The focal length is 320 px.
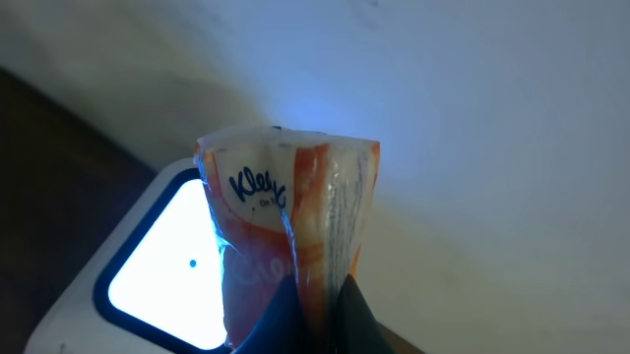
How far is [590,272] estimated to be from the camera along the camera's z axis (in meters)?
0.201

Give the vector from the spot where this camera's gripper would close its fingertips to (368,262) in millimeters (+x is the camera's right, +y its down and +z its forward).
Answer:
(46, 35, 162)

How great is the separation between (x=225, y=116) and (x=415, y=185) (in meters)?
0.130

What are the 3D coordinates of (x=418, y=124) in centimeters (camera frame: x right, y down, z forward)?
(5.9, -2.8, 17.6)

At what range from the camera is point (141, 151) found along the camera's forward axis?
25.2 centimetres

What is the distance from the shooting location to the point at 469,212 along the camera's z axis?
0.659 ft

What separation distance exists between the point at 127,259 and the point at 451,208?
7.33 inches

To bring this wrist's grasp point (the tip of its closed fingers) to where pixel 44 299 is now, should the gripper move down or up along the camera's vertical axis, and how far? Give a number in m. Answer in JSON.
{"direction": "down", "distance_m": 0.036}

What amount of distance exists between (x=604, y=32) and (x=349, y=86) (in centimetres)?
10.8

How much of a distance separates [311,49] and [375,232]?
0.136 m

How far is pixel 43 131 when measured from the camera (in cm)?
22.8

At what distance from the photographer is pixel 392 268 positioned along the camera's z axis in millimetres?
253

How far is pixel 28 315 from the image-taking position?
0.174m

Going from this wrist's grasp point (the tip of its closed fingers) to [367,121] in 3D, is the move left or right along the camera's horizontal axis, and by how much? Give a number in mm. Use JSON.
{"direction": "right", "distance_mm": 32}

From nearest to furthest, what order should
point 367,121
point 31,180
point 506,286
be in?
point 367,121, point 31,180, point 506,286

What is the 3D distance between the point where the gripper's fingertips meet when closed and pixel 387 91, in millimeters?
117

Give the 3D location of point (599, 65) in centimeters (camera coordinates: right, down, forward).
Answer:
(12.3, -4.7, 13.6)

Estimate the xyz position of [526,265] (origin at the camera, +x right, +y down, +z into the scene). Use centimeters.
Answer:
(14.4, 6.1, 21.3)

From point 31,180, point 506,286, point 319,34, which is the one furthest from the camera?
point 506,286

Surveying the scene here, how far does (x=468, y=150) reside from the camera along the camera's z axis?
17.7 cm

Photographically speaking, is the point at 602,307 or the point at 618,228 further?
the point at 602,307

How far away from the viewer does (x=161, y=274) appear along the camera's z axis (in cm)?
15.9

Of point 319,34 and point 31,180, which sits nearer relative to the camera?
point 319,34

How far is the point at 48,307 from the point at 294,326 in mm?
189

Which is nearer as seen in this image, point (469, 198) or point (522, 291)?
point (469, 198)

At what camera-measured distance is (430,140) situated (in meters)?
0.179

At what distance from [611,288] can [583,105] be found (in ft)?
0.446
